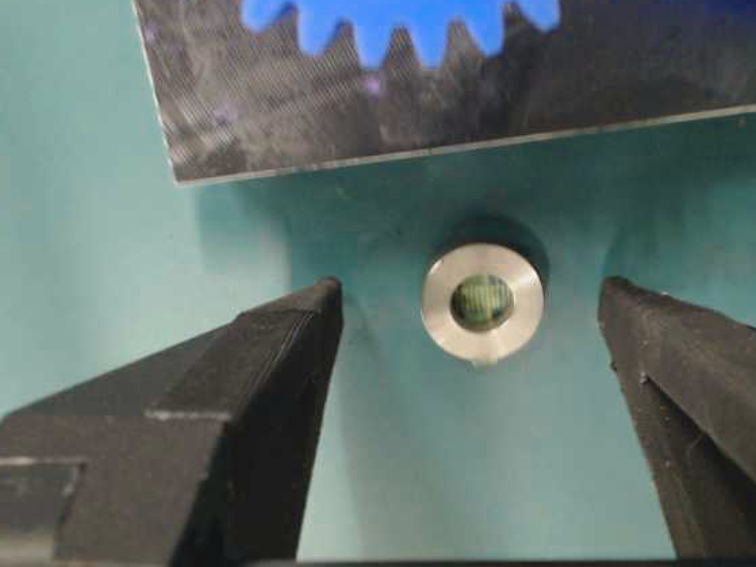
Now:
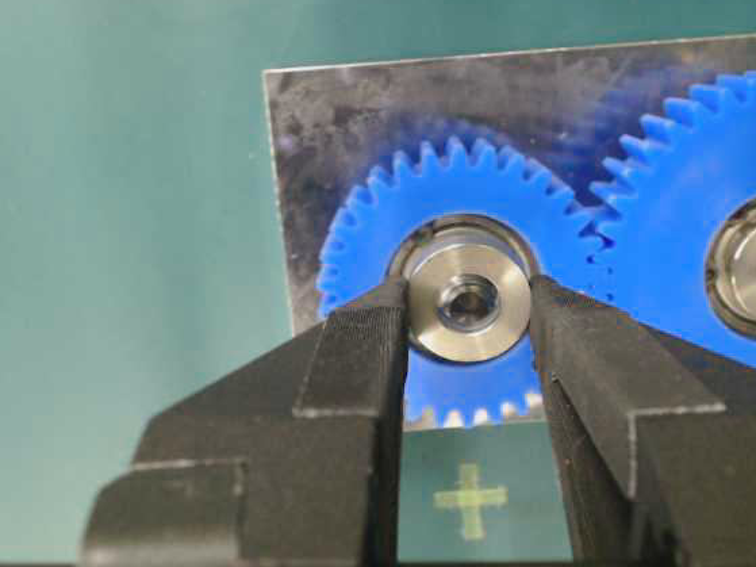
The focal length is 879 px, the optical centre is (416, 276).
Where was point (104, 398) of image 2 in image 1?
out of view
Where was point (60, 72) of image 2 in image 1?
out of view
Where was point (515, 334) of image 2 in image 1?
moved
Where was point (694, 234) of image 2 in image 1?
out of view
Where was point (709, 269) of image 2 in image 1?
out of view
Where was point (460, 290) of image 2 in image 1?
moved
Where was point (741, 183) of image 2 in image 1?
out of view
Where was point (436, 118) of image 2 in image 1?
out of view
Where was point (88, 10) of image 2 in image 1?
out of view
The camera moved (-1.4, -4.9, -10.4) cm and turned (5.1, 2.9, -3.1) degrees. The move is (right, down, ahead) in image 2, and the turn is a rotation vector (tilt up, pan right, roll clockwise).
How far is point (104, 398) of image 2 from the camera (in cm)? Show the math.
Same point in image 1: out of view, so can't triangulate
Depth by eye ≈ 26.1 cm
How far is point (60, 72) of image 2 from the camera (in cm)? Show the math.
Same point in image 1: out of view, so can't triangulate
Depth by eye ≈ 23.6 cm
